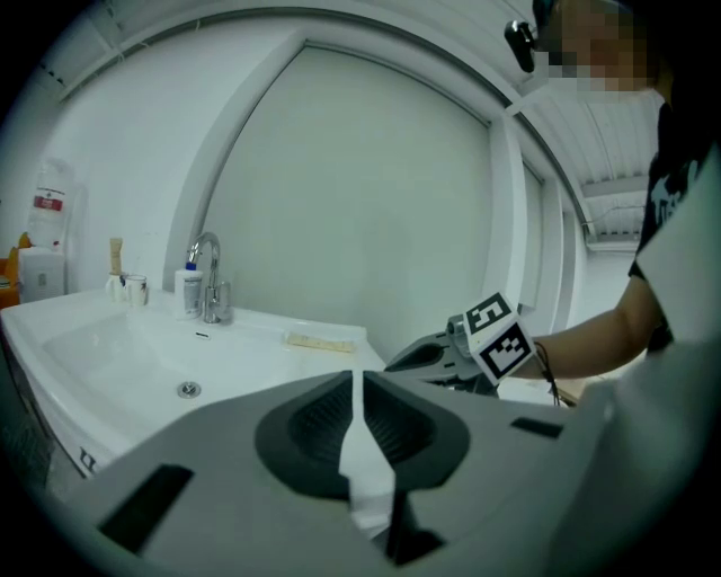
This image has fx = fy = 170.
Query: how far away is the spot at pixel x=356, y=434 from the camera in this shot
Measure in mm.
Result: About 211 mm.
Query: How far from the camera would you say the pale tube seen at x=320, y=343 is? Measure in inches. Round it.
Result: About 20 in.
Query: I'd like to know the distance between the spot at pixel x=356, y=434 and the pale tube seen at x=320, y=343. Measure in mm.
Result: About 328 mm.
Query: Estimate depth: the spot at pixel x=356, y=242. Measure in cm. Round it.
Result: About 71 cm.
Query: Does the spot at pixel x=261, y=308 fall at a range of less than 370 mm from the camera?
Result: No.
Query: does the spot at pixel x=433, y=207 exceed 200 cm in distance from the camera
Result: No.
